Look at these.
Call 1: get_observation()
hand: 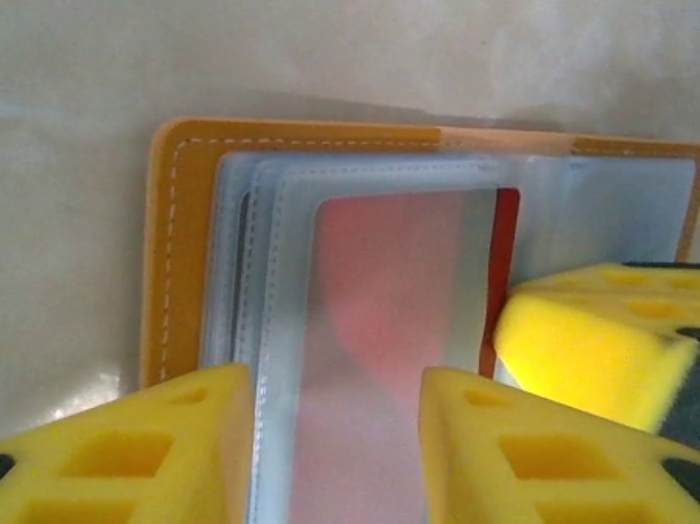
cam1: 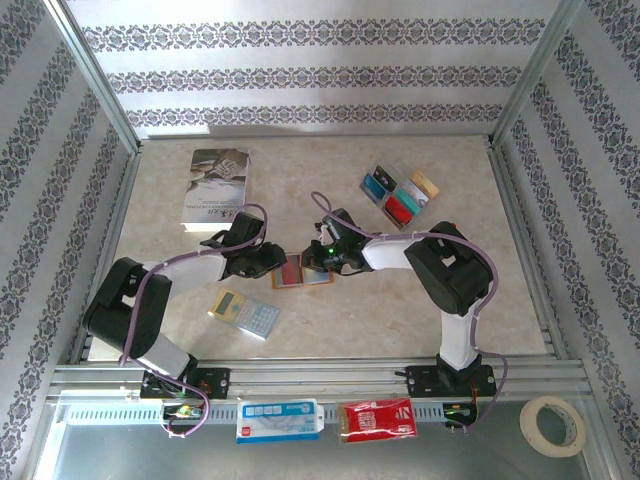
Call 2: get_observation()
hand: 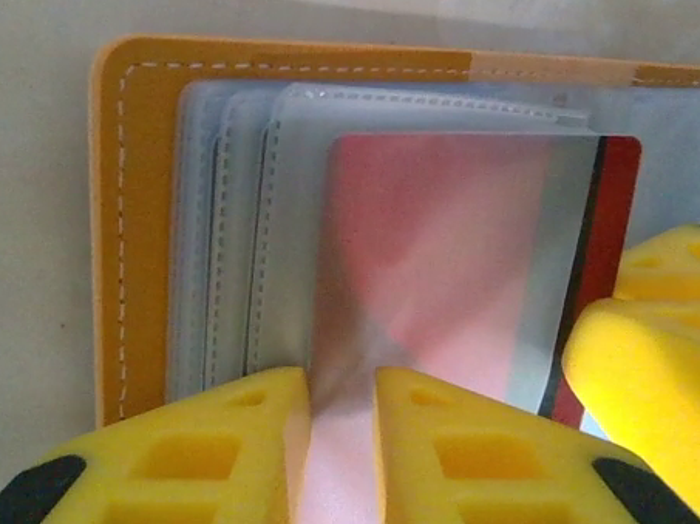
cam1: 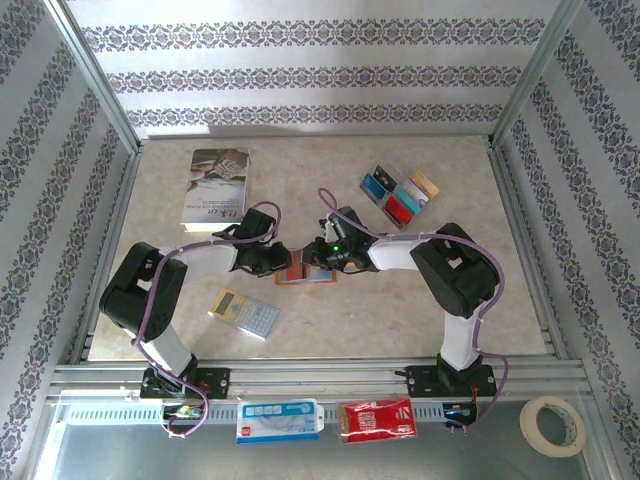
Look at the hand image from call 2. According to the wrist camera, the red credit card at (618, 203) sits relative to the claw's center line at 2.3 centimeters up.
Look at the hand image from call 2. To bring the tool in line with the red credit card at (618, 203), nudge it right.
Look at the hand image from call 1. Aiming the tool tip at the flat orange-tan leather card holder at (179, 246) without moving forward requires 2.4 centimeters to the left and 2.0 centimeters up.
